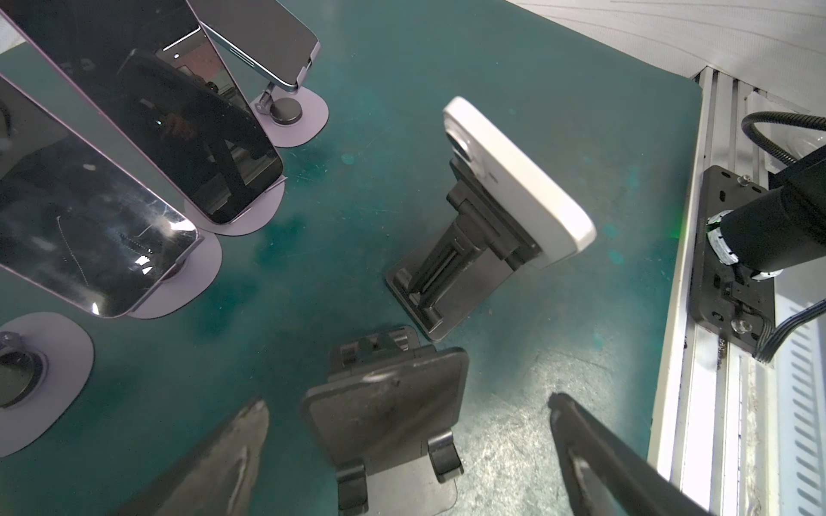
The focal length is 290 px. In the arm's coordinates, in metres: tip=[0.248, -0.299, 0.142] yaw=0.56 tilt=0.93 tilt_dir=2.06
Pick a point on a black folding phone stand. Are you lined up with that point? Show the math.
Black folding phone stand: at (383, 414)
Where the gripper would land if lowered straight down: (397, 412)
Offset right in the image ≈ -0.006 m
Offset up in the image ≈ -0.001 m
Image right, in the arm's axes = (cos(yaw), sin(yaw)) = (cos(0.56), sin(0.56)) = (0.847, 0.531)
Image up, in the arm's axes = (-sin(yaw), cos(yaw)) = (-0.531, 0.847)
Move = offset right * image right + offset up * image up = -0.006 * (0.847, 0.531) + (-0.001) * (-0.531, 0.847) = (-0.005, -0.004) m
Goal = tip + move = (0.248, -0.299) + (-0.005, -0.004) = (0.243, -0.303) m
Distance to move = sqrt((-0.005)^2 + (-0.004)^2) = 0.006 m
Lined up (within 0.02 m)? 0.006 < 0.02, so yes
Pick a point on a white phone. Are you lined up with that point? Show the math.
White phone: at (531, 198)
Where the gripper would land if lowered straight down: (397, 412)
Offset right in the image ≈ 0.039 m
Offset up in the image ≈ 0.060 m
Image right, in the arm's axes = (cos(yaw), sin(yaw)) = (cos(0.56), sin(0.56)) = (0.847, 0.531)
Image up, in the arm's axes = (-sin(yaw), cos(yaw)) = (-0.531, 0.847)
Move = offset right * image right + offset up * image up = 0.039 * (0.847, 0.531) + 0.060 * (-0.531, 0.847) = (0.001, 0.072) m
Goal = tip + move = (0.248, -0.299) + (0.001, 0.072) = (0.249, -0.227) m
Distance to move = sqrt(0.001^2 + 0.072^2) = 0.072 m
Lined up (within 0.02 m)? 0.072 >= 0.02, so no
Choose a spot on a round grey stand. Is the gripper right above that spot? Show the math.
Round grey stand: at (64, 339)
Where the gripper would land if lowered straight down: (397, 412)
Offset right in the image ≈ -0.236 m
Offset up in the image ≈ 0.044 m
Image right, in the arm's axes = (cos(yaw), sin(yaw)) = (cos(0.56), sin(0.56)) = (0.847, 0.531)
Image up, in the arm's axes = (-sin(yaw), cos(yaw)) = (-0.531, 0.847)
Move = offset right * image right + offset up * image up = -0.236 * (0.847, 0.531) + 0.044 * (-0.531, 0.847) = (-0.223, -0.088) m
Goal = tip + move = (0.248, -0.299) + (-0.223, -0.088) = (0.025, -0.387) m
Distance to move = sqrt((-0.223)^2 + (-0.088)^2) = 0.240 m
Lined up (within 0.02 m)? 0.240 >= 0.02, so no
